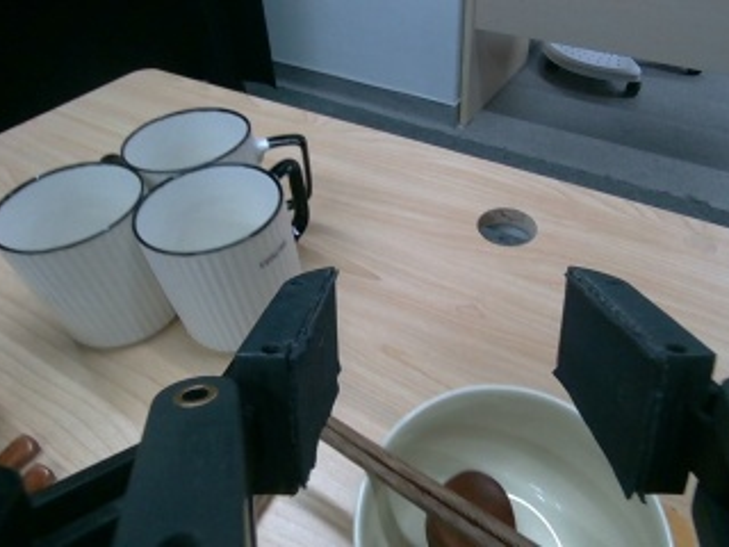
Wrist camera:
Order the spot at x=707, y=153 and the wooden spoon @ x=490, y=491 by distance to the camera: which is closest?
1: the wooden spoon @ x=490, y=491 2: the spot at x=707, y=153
1
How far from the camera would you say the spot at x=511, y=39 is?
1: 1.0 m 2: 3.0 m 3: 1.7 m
3
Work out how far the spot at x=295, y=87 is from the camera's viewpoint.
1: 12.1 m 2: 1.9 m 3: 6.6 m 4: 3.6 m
2
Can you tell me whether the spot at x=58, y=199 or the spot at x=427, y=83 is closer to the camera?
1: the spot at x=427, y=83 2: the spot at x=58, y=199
2
